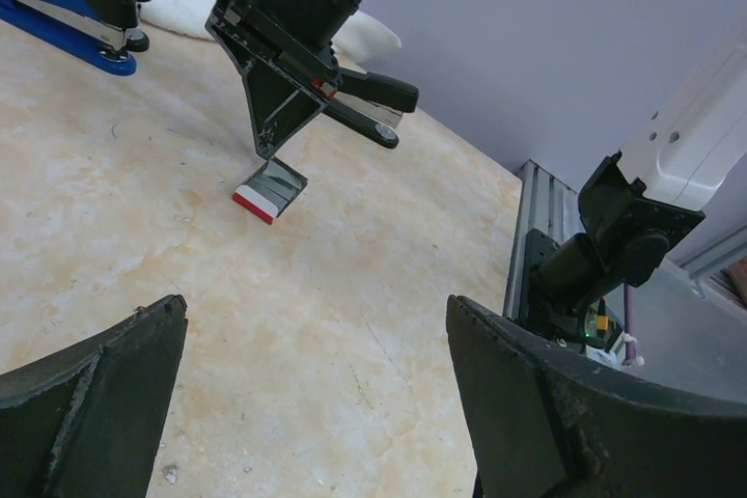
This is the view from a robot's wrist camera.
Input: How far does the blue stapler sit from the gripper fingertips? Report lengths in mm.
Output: 366 mm.
